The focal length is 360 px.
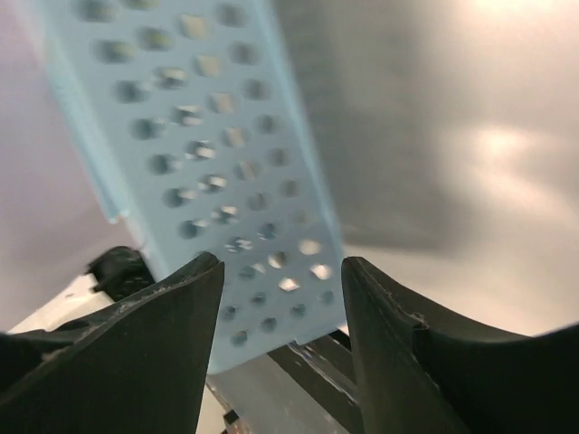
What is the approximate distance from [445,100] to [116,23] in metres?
0.156

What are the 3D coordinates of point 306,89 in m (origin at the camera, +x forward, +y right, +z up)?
(0.251, 0.013, 0.088)

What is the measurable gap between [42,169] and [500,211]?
0.780 metres

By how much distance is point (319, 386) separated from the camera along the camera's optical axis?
41.6 centimetres

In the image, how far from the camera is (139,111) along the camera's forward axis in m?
0.153

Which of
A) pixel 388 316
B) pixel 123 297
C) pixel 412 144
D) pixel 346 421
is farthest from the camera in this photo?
pixel 123 297

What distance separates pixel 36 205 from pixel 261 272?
709mm

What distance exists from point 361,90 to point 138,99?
0.129 m

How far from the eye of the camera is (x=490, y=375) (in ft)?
0.158

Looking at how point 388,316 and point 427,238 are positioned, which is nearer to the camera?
point 388,316

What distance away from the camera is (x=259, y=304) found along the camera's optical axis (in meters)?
0.187

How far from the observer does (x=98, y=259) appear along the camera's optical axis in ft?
1.756

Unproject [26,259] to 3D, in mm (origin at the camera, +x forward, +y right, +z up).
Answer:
(716, -531, -91)

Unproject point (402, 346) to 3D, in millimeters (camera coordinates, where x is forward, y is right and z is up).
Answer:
(74, 24, -28)

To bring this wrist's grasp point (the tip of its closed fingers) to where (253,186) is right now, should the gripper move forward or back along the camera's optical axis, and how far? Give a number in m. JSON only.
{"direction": "forward", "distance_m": 0.027}

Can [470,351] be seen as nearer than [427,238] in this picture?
Yes

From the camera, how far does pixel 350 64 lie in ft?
0.704

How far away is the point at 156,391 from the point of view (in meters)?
0.077

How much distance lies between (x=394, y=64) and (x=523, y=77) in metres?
0.064

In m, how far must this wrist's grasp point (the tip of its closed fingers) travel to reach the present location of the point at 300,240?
0.041

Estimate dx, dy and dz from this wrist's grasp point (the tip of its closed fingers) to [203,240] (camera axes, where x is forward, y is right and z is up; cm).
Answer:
(2.1, -3.8, 0.6)

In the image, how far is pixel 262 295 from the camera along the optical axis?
0.187 meters

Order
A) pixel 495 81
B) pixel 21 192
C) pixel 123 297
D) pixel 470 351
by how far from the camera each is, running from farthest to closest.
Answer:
1. pixel 21 192
2. pixel 123 297
3. pixel 495 81
4. pixel 470 351

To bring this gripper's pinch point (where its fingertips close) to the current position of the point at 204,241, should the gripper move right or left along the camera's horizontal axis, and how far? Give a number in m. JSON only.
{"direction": "left", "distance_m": 0.037}

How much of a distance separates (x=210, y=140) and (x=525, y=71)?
0.457ft

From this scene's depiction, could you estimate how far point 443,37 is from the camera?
0.167 m

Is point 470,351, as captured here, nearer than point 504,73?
Yes
